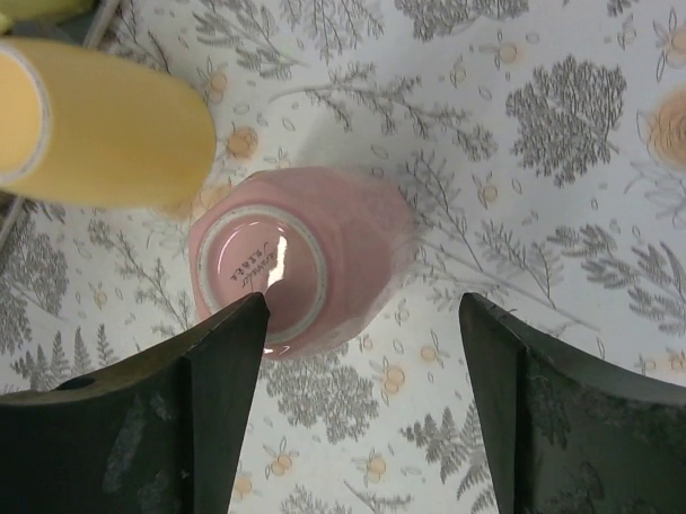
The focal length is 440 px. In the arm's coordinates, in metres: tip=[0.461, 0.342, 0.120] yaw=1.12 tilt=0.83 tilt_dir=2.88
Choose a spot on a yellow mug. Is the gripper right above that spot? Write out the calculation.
Yellow mug: at (104, 131)
Where the gripper would land: (367, 299)
Error right in the image: about -0.118 m
Error up in the image: about 0.069 m
Image right, in the arm's axes = (cos(yaw), sin(yaw)) = (cos(1.12), sin(1.12)) = (0.436, 0.900)
Image up, in the arm's axes = (-sin(yaw), cos(yaw)) = (-0.900, 0.436)
Move = error right * image right + error up * image up = -0.118 * (0.436, 0.900) + 0.069 * (-0.900, 0.436) = (-0.114, -0.076) m
Target = tip + move = (0.461, 0.342) + (-0.114, -0.076) = (0.347, 0.266) m
Length of the move = sqrt((-0.114)^2 + (-0.076)^2) = 0.137 m
Lined up (within 0.02 m)? 0.137 >= 0.02, so no
